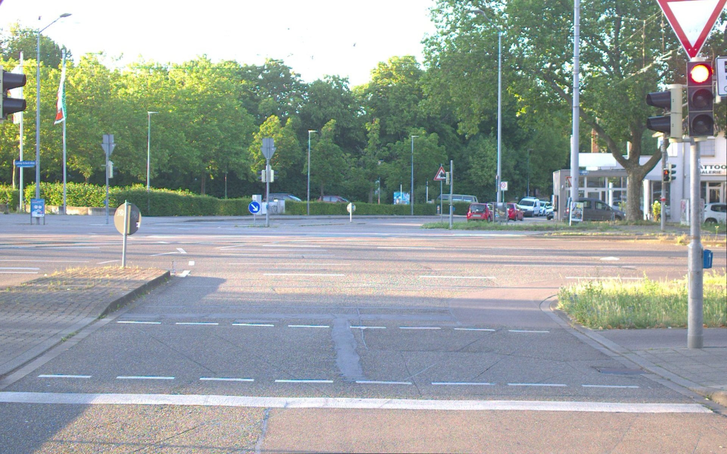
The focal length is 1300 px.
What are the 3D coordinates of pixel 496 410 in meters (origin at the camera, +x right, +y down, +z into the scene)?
(1.05, 1.45, 10.04)

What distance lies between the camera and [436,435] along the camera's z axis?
8.81 meters

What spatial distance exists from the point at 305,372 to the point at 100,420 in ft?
10.1

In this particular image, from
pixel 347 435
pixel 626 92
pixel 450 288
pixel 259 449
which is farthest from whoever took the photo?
pixel 626 92

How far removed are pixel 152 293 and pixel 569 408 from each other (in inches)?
426

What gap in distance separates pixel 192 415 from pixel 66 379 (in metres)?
2.16

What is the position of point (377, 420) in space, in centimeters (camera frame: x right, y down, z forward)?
(12, 146, 958)

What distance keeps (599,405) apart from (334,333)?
5412mm

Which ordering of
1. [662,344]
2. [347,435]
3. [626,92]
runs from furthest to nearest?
[626,92] > [662,344] > [347,435]

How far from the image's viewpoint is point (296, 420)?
30.8 ft

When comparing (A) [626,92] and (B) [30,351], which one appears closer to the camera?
(B) [30,351]

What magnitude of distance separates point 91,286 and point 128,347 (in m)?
6.49

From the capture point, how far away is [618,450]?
27.8ft

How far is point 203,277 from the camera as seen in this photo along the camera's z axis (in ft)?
78.8

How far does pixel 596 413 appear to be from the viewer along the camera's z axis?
10078mm

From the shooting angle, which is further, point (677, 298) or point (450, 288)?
point (450, 288)

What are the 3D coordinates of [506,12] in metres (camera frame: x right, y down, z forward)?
(8.23, -11.79, 73.38)

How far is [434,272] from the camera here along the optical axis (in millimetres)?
26170

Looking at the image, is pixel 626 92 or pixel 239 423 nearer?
pixel 239 423

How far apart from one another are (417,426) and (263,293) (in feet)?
38.5

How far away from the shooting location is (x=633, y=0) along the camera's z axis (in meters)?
63.2

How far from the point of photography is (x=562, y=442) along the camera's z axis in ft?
28.7

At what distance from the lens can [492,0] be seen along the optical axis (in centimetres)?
6614
